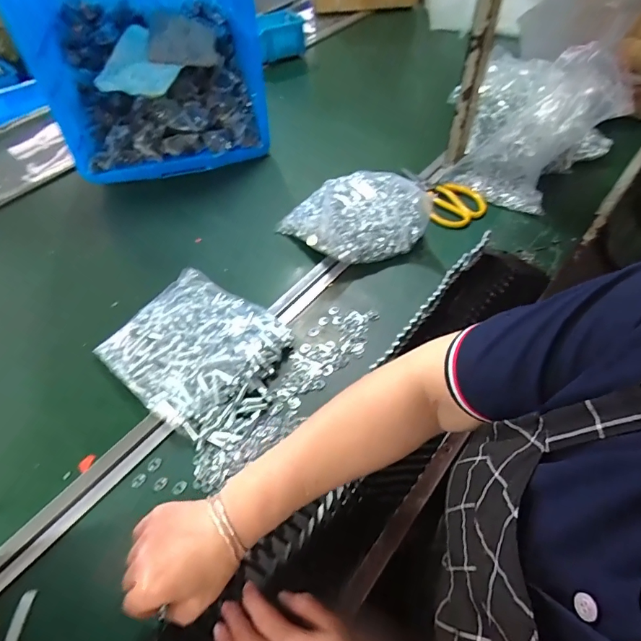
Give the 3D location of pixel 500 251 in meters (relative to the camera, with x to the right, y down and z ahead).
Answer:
(0.295, -0.113, 0.686)

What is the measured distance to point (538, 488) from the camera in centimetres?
23.8

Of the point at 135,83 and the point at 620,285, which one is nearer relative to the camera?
the point at 620,285

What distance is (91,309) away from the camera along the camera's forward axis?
75.7 cm

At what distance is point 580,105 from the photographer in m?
0.615

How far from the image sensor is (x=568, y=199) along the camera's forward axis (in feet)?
2.800

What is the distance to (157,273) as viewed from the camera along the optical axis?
0.755 metres

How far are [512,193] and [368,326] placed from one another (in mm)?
397

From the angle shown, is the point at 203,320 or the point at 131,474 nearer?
the point at 131,474

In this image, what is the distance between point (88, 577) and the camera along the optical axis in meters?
0.434

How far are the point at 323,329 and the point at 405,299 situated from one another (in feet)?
0.454

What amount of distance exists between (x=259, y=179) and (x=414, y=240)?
0.353 m

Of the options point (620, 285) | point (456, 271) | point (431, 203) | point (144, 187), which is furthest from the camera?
point (144, 187)

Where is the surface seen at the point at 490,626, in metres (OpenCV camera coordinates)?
(0.100, 0.179, 0.245)

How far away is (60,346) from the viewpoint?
2.412 feet

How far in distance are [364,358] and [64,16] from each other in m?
0.877

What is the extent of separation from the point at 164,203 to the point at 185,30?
0.360 m

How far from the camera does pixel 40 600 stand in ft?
1.377

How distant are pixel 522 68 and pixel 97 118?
2.688 feet

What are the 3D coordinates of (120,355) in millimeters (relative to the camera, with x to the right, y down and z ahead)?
(-272, 48, 571)

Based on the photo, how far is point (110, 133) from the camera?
810 millimetres

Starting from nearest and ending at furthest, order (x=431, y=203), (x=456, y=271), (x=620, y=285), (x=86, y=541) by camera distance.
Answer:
(x=620, y=285) → (x=86, y=541) → (x=456, y=271) → (x=431, y=203)
